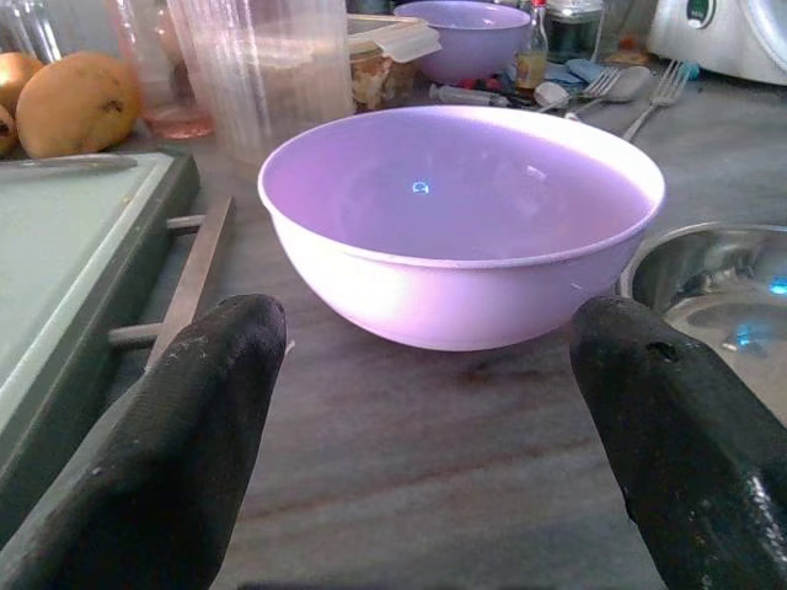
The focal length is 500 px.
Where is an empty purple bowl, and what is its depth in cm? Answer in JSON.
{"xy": [461, 223], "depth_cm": 22.8}
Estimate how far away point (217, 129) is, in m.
0.32
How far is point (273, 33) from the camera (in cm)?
26.7
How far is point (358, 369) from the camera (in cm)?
18.1
